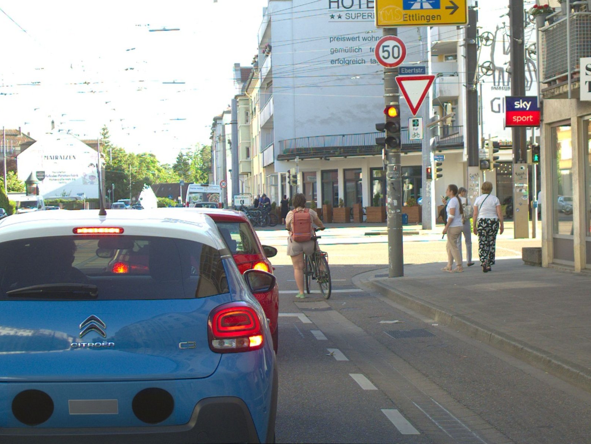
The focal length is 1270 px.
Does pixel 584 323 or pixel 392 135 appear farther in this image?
pixel 392 135

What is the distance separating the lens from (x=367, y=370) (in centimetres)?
1172

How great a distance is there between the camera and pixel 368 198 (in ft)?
235

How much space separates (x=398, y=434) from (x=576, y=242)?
1459 cm

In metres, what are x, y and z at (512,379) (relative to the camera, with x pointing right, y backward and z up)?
(1.85, -10.81, -1.32)

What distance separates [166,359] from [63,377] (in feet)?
1.50

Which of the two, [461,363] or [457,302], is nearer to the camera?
[461,363]

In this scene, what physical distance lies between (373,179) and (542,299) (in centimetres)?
5387

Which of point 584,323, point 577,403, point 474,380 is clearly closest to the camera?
point 577,403

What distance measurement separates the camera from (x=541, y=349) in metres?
11.9

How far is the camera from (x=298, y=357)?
12.5 m

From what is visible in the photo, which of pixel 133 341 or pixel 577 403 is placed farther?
pixel 577 403

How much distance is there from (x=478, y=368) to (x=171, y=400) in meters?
6.33

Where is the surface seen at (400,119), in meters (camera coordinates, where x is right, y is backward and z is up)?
(6.18, -74.36, 5.96)

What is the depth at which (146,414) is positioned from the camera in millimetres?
5563

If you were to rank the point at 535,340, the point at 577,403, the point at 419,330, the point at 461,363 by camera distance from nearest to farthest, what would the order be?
the point at 577,403
the point at 461,363
the point at 535,340
the point at 419,330

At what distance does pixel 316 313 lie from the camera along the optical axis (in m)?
17.9

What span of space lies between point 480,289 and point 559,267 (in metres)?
4.78

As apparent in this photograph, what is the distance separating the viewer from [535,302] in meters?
16.4

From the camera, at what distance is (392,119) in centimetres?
7431

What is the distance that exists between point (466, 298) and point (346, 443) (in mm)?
9762

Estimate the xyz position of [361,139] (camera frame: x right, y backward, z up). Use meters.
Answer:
(3.85, -74.15, 4.79)

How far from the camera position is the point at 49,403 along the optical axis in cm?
551
